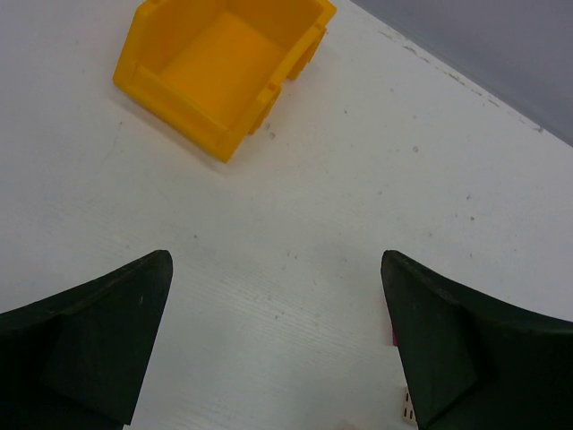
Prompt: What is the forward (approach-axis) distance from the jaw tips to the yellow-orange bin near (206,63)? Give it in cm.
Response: 28.1 cm

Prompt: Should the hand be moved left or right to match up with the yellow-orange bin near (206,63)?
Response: left

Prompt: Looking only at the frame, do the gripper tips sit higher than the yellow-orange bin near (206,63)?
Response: no

